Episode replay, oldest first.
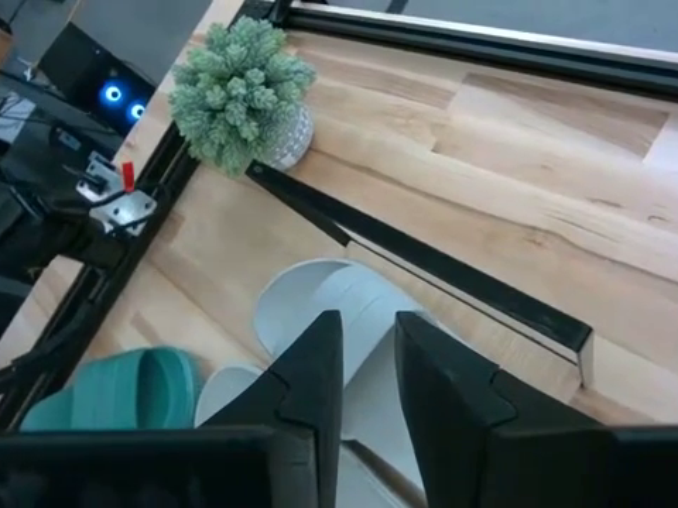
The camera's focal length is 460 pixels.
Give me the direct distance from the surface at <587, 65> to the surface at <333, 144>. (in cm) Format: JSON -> {"estimate_cm": 24.3}
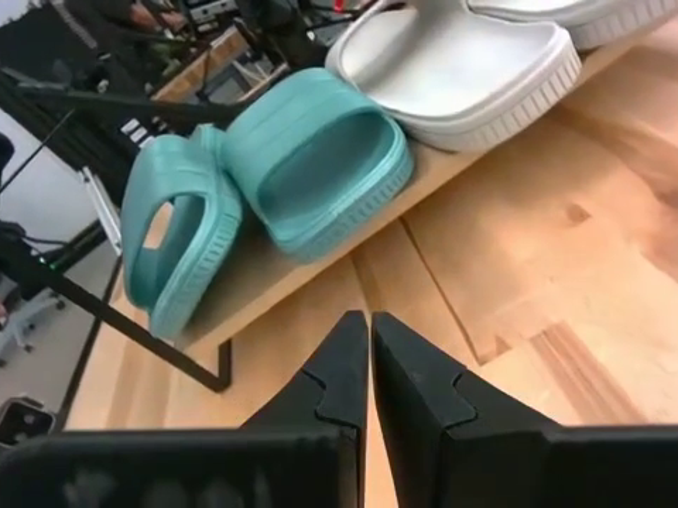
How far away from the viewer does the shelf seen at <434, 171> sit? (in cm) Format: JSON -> {"estimate_cm": 25.2}
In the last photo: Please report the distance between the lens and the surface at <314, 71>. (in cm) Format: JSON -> {"estimate_cm": 30.7}
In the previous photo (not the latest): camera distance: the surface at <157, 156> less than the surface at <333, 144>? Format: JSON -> {"estimate": false}
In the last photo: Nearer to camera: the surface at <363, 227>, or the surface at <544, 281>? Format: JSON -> {"estimate": "surface at <544, 281>"}
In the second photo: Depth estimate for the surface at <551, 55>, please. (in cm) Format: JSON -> {"estimate_cm": 20.2}
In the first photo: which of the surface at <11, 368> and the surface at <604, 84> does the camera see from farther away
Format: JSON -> {"estimate": "surface at <11, 368>"}
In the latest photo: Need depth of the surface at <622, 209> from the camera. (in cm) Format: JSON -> {"estimate_cm": 22.7}
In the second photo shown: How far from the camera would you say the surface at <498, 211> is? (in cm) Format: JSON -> {"estimate_cm": 27.7}
